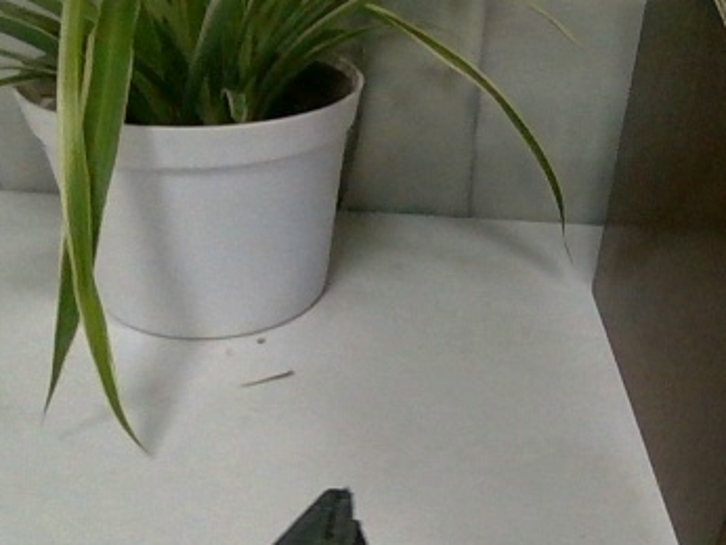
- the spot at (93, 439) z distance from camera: 42 centimetres
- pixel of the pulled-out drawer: Not in the image
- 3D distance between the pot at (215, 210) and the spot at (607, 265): 24 centimetres
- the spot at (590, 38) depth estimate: 56 centimetres
